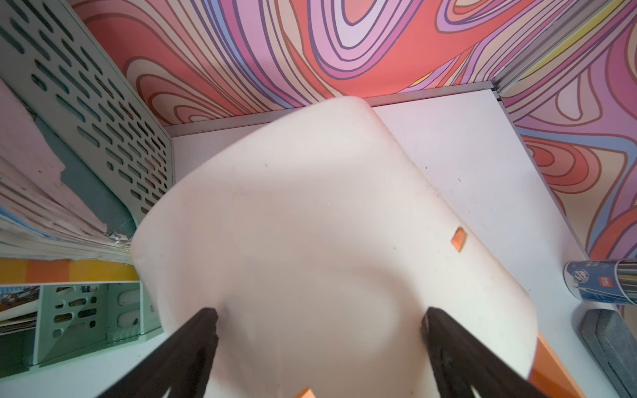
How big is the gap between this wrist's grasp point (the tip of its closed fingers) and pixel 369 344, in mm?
26

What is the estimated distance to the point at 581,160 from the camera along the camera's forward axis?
47.2 cm

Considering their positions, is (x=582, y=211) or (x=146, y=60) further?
(x=582, y=211)

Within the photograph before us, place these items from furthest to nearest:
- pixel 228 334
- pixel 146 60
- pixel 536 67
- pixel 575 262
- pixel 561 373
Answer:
pixel 536 67
pixel 575 262
pixel 146 60
pixel 561 373
pixel 228 334

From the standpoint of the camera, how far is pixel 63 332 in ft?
0.718

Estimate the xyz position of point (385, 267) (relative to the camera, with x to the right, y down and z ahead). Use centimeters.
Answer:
(3.3, 3.3, 11.1)

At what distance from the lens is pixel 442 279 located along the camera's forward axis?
0.375 ft

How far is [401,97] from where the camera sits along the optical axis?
488mm

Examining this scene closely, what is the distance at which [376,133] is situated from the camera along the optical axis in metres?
0.136

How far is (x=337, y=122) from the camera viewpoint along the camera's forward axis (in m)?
0.130

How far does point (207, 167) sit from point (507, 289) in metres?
0.171

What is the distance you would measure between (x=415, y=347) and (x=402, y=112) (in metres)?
0.449

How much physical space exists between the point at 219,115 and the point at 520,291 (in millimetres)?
447

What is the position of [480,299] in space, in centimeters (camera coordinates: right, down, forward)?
(8.3, 5.0, 11.5)

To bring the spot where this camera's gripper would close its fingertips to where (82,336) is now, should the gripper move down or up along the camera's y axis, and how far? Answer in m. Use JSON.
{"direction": "down", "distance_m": 0.091}

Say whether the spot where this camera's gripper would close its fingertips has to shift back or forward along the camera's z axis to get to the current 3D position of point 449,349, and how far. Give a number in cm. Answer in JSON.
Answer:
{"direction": "back", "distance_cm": 1.7}

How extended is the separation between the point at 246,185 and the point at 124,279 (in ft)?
0.720

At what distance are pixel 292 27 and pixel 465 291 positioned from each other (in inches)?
13.78

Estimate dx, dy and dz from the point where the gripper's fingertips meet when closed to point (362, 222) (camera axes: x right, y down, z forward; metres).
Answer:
(0.022, -0.037, 0.022)

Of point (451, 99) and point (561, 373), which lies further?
point (451, 99)

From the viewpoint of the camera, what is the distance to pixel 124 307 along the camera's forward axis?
28.1cm

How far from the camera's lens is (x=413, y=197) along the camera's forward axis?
128 mm

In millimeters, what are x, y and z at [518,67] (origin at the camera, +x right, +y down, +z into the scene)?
(470, -284, 525)

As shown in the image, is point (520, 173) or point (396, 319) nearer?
point (396, 319)

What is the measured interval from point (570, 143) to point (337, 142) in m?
0.646

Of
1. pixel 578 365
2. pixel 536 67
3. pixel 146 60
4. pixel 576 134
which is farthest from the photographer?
pixel 536 67

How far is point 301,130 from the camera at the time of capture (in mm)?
124
